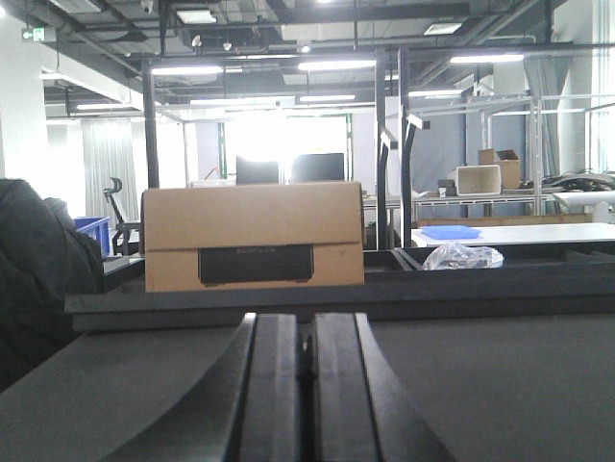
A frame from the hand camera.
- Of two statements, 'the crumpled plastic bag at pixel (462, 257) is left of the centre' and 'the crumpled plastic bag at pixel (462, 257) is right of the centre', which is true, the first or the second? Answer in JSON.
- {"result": "the second"}
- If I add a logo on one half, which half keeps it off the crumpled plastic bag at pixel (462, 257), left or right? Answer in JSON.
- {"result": "left"}
